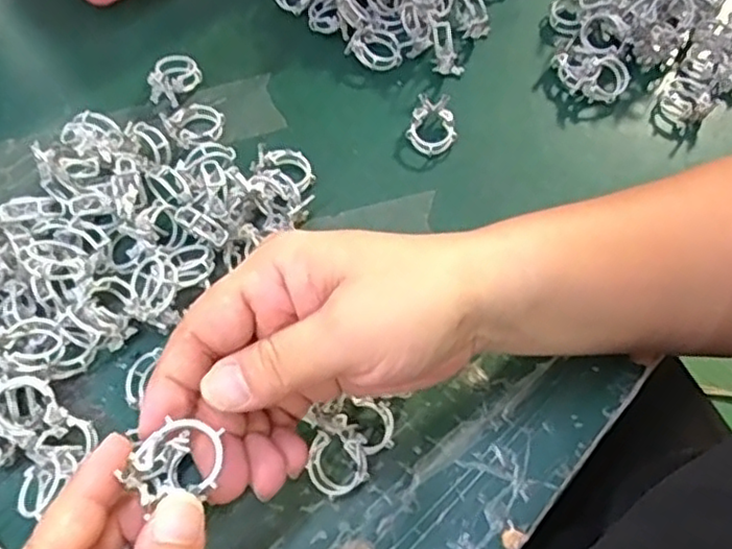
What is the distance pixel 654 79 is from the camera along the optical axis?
405mm

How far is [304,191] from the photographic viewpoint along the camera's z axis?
1.221 ft

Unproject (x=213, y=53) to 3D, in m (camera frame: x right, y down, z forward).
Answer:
(-0.093, -0.134, 0.420)

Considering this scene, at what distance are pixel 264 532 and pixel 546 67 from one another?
302 mm

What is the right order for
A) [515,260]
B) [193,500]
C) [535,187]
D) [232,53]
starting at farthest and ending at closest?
[232,53] → [535,187] → [515,260] → [193,500]

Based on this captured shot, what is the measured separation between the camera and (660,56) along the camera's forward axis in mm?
402

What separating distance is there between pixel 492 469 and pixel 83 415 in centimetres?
18.4

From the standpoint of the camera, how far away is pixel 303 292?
229mm

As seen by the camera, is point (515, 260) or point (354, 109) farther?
point (354, 109)

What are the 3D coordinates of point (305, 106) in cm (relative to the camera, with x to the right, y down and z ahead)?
(-3.5, -9.8, 40.0)

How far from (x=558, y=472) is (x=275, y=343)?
0.499ft

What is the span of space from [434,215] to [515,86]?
10.6 centimetres

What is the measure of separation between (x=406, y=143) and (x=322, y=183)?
0.178 feet

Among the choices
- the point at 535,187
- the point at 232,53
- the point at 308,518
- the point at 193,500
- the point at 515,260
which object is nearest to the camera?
the point at 193,500

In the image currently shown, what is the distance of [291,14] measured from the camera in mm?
432

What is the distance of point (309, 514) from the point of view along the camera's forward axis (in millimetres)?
293

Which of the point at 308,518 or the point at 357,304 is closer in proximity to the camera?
the point at 357,304

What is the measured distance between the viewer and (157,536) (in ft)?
0.669

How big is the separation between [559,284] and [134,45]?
314mm

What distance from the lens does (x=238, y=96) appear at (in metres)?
0.404

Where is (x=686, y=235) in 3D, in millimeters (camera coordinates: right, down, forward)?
(128, -16, 268)

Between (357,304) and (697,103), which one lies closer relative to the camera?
(357,304)

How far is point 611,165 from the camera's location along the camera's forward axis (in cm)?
38.3
